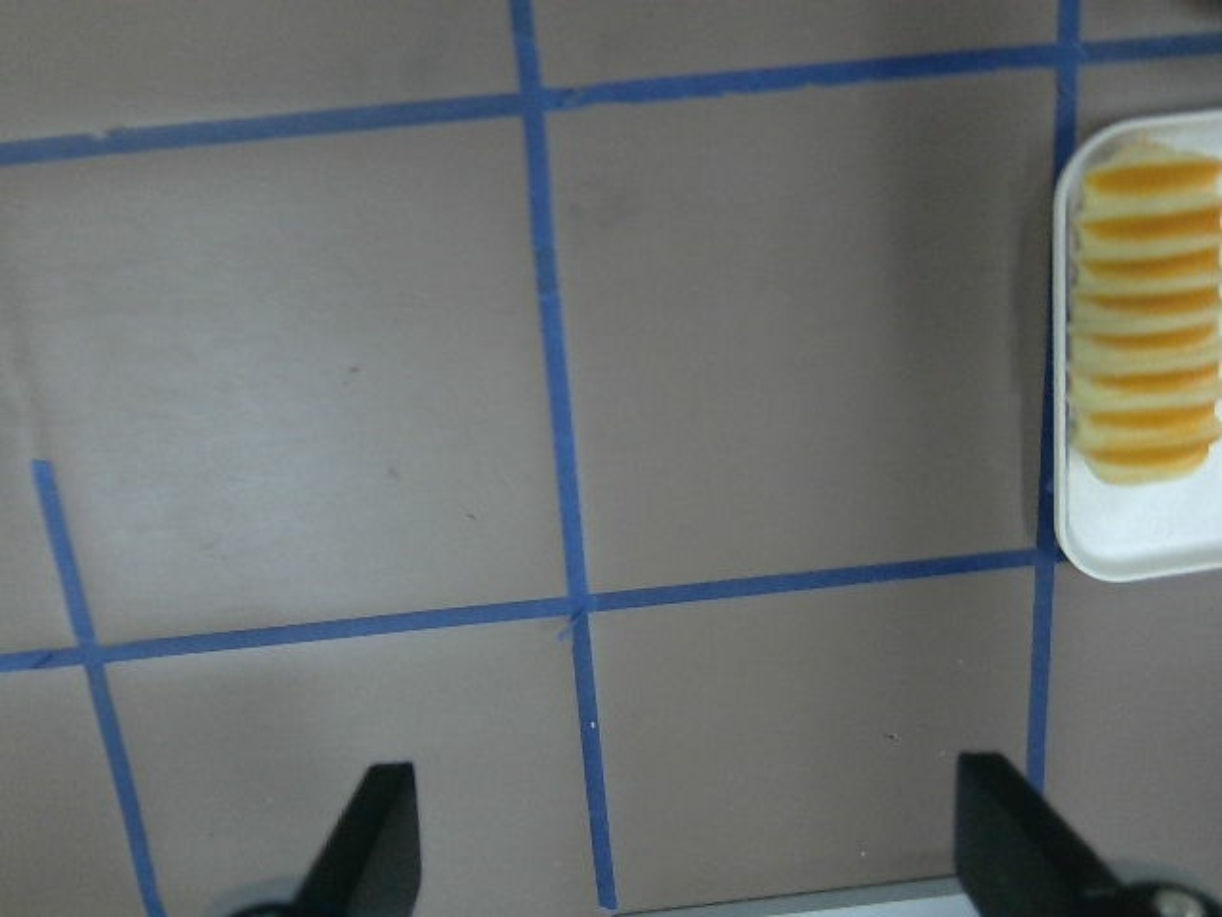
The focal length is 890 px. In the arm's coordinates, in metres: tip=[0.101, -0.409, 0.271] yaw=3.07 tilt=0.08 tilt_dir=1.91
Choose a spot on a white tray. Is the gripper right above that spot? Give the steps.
White tray: pixel (1148, 530)
Spot straight below the gripper: (621, 471)
Error right in the image ≈ 0.266 m
Error up in the image ≈ -0.037 m
Image right, in the arm's axes = (cos(yaw), sin(yaw)) = (cos(3.07), sin(3.07)) = (-0.997, 0.072)
Image up, in the arm's axes = (-sin(yaw), cos(yaw)) = (-0.072, -0.997)
Move = error right × image right + error up × image up = 0.266 × (-0.997, 0.072) + (-0.037) × (-0.072, -0.997) = (-0.263, 0.056) m
New position = tip + move = (0.101, -0.409) + (-0.263, 0.056) = (-0.162, -0.353) m
Length of the move = √((-0.263)² + 0.056²) = 0.269 m
Lined up (within 0.02 m)? 0.269 ≥ 0.02, so no
